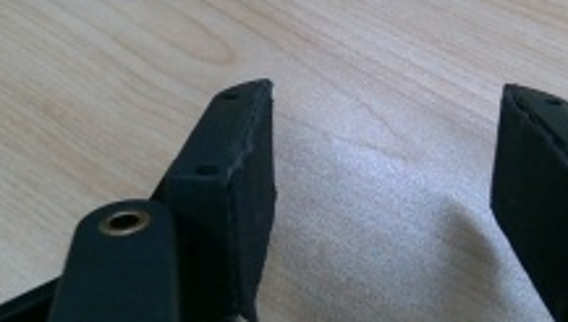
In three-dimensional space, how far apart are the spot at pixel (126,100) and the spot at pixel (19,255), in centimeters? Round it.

4 cm

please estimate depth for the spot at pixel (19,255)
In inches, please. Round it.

5 in

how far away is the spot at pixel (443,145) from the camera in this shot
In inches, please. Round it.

5 in

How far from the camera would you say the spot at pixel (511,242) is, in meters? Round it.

0.09 m

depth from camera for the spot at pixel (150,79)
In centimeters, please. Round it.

13 cm

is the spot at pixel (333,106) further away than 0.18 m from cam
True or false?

False

